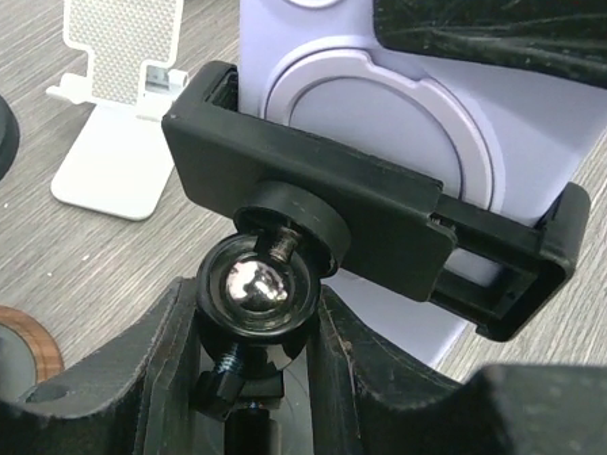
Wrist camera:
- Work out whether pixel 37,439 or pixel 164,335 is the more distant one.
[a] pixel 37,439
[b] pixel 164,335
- [b] pixel 164,335
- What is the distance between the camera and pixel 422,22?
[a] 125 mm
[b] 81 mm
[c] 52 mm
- [b] 81 mm
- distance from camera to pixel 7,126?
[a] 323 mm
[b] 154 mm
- [a] 323 mm
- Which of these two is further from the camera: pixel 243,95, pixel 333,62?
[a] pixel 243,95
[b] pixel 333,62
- [a] pixel 243,95
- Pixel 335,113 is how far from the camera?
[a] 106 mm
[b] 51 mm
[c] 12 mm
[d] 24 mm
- [a] 106 mm
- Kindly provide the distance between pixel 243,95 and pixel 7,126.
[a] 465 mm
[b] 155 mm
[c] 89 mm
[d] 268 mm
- [d] 268 mm
